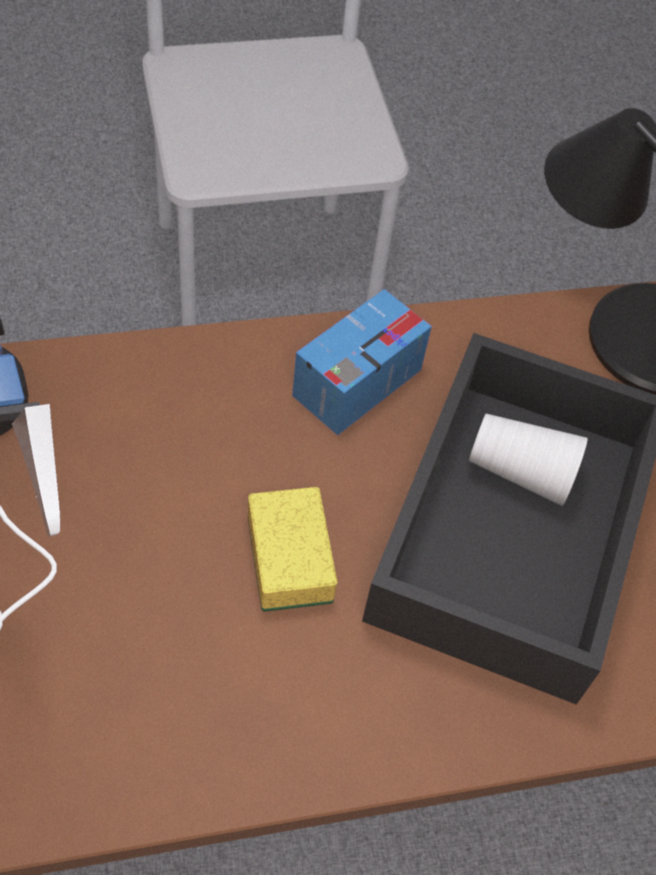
Estimate how far the cup seen at 530,455 lies from point 626,132 in the physical scene. I need it in cm. Format: JSON
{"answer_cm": 32.5}

Depth to the box seen at 360,361, please. I need it in cm. Format: JSON
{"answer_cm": 107.8}

Is the distance from the camera to point 636,274 greater than the distance to the cup seen at 530,455? Format: JSON
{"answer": true}

